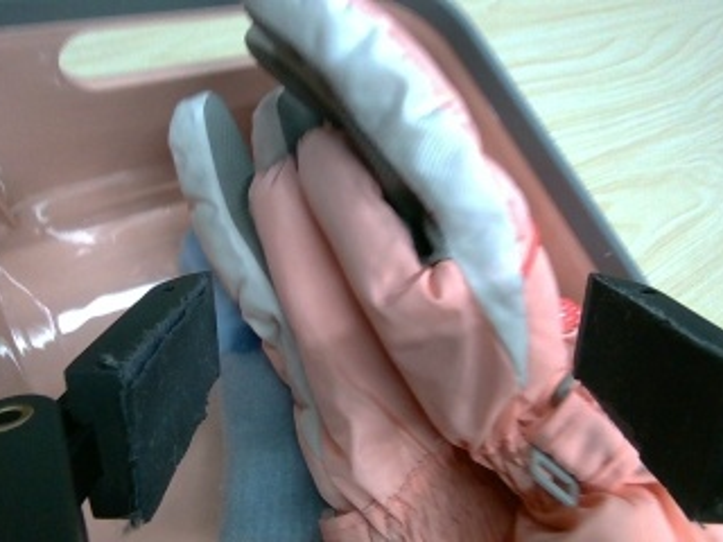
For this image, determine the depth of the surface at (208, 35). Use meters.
0.260 meters
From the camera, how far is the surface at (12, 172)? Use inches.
6.7 inches
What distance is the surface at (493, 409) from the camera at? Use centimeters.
11.6 centimeters
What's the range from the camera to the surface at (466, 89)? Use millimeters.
192 millimeters
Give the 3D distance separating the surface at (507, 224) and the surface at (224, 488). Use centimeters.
14.4 centimeters
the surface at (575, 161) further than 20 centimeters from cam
Yes
